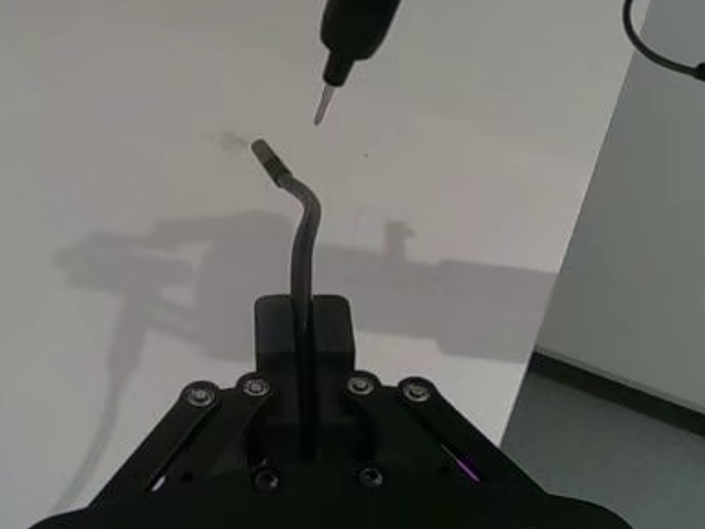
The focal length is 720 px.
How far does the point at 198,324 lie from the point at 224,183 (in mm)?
115

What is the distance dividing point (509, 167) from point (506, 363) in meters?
0.17

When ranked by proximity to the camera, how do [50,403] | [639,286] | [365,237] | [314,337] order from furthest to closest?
[639,286], [365,237], [50,403], [314,337]

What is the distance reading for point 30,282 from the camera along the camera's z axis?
1.173ft

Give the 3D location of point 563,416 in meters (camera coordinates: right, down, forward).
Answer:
(0.330, 0.240, 1.174)

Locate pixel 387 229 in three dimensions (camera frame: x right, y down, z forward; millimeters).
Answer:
(20, -20, 429)

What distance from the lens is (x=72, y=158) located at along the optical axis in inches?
17.04

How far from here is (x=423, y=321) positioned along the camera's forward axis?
38.2 cm

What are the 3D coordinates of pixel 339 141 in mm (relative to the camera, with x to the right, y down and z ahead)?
(-9, -82, 485)

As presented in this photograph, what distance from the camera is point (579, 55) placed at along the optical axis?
0.61 m

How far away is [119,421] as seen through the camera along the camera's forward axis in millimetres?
315

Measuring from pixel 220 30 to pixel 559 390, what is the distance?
0.87 meters

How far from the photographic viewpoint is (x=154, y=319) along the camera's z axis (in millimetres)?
356

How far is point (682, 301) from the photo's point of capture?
3.466 feet

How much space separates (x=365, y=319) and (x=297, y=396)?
0.23 metres

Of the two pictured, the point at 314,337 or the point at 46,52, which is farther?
the point at 46,52

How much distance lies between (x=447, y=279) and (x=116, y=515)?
1.042 ft

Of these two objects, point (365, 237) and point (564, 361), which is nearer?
point (365, 237)

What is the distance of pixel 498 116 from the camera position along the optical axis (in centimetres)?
53.3

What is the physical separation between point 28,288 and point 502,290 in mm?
253

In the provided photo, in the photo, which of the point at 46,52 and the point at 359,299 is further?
the point at 46,52

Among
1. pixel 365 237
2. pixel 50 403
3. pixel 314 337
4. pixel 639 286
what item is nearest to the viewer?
pixel 314 337

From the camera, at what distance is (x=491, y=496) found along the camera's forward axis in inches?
4.43
